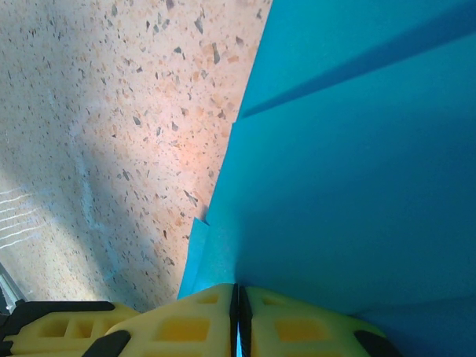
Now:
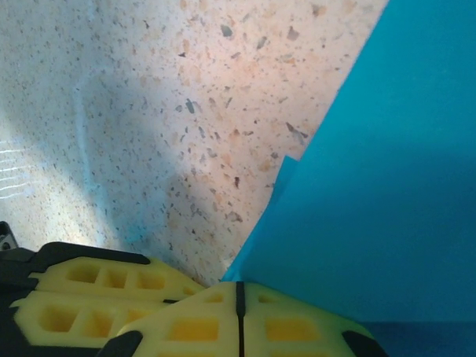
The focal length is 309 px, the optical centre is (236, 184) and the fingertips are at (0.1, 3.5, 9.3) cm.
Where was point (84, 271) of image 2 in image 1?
[54, 326]
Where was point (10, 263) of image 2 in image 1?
out of view
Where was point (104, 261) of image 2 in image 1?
[72, 313]
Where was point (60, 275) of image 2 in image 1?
[33, 334]
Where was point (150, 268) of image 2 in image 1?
[114, 313]
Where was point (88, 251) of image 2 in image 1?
[57, 306]
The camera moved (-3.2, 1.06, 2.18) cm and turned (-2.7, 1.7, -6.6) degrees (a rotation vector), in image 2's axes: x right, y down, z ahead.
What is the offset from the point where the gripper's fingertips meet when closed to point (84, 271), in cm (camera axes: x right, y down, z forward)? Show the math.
Match in image 1: (54, 326)
Lens distortion: small
Without the rotation = (54, 326) rotated by (2.7, -1.7, 6.6) degrees = (31, 289)
Parallax in x = 31 - 84 = -53 px
Pixels from centre = 31 - 236 = -205 px
Depth = (focal length * move right - pixels from centre * move ahead) / parallax = (309 * (-3.2) - (-205) * 2.18) / (-53) = (-988.8 - (-446.9)) / (-53) = -541.9 / (-53) = 10.2 cm
Right of the camera = (x - centre x) * depth / focal length = (84 - 236) * 10.2 / 309 = -5.0 cm
Down from the camera = (y - centre y) * depth / focal length = (271 - 184) * 10.2 / 309 = 2.9 cm
Offset = (right, down, depth) - fingertips = (-5.0, 2.9, 10.2) - (0.1, 3.5, 9.3) = (-5.1, -0.6, 0.9) cm
Between the fingers? no
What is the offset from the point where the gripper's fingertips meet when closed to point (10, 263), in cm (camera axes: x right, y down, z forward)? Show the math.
Match in image 1: out of view, so can't triangulate
Depth by eye: about 10.2 cm
Right of the camera = (x - centre x) * depth / focal length = (10 - 236) * 10.2 / 309 = -7.5 cm
Down from the camera = (y - centre y) * depth / focal length = (263 - 184) * 10.2 / 309 = 2.6 cm
Offset = (right, down, depth) - fingertips = (-7.5, 2.6, 10.2) - (0.1, 3.5, 9.3) = (-7.6, -0.9, 0.9) cm
Between the fingers? no
